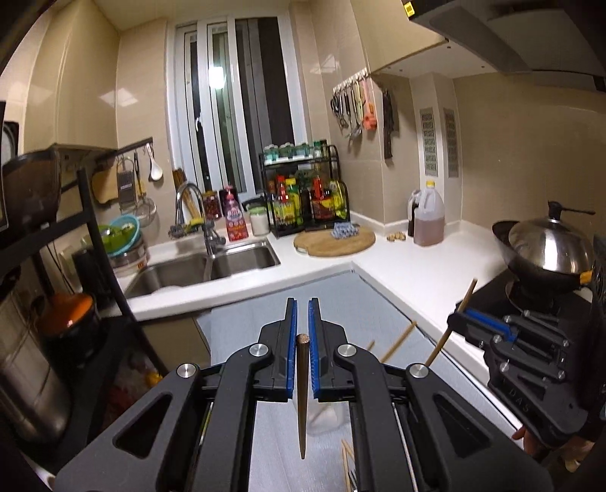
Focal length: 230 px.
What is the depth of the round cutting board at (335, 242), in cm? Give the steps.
True size ≈ 33.6 cm
Opposite edges: (294, 246), (375, 239)
Size in pixels = √((375 − 294)² + (246 − 239)²) = 81 px
Depth = focal length × true size / size in pixels = 230 × 33.6 / 81 = 95.4 cm
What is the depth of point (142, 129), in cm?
88.9
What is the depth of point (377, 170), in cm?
89.4
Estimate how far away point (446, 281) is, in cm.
58.8
